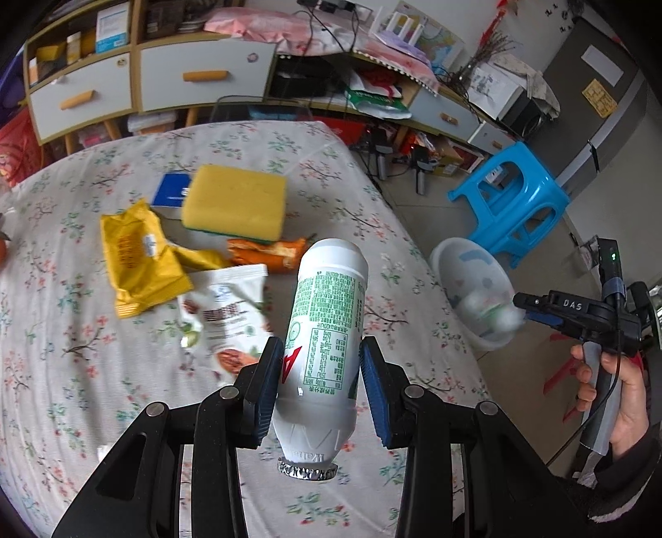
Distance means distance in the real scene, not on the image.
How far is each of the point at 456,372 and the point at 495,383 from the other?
0.645 meters

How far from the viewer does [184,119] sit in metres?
0.631

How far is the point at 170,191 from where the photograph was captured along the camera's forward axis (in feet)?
0.717

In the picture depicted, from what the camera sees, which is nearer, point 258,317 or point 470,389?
point 258,317

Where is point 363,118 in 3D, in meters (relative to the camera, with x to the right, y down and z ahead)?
(0.160, -0.651, 0.873)

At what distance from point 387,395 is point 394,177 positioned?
1.044 meters

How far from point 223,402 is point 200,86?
796mm

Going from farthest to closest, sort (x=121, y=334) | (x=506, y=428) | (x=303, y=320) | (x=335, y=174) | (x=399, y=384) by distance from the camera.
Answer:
(x=335, y=174) → (x=121, y=334) → (x=303, y=320) → (x=399, y=384) → (x=506, y=428)

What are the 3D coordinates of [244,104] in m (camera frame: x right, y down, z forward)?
(-0.232, -0.513, 0.596)

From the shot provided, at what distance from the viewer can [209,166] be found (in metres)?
0.207

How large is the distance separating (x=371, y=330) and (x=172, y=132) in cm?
37.9

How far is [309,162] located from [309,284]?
26.8cm

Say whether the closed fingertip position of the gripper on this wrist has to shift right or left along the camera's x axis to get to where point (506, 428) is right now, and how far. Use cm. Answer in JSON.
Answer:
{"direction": "right", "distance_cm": 5.5}

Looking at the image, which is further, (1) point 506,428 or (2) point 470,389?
(2) point 470,389

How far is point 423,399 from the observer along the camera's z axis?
0.235 ft

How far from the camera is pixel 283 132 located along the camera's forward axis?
0.349 metres

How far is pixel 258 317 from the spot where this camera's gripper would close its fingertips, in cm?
7.4

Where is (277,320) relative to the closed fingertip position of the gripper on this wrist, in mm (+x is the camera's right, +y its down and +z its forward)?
(-40, 2, 84)

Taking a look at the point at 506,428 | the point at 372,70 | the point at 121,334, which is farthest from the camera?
the point at 372,70

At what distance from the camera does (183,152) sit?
0.890 feet

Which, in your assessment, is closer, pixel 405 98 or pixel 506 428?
pixel 506 428

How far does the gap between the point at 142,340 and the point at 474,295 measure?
50.5 cm

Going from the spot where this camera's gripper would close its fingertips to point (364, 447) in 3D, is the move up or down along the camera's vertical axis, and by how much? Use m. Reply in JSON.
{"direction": "down", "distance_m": 0.110}

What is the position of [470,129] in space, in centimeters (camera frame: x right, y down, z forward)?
(75.6, -76.8, 98.1)

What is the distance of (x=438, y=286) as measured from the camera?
0.300m

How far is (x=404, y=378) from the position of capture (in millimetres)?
86

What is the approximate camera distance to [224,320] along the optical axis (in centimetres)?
19.5
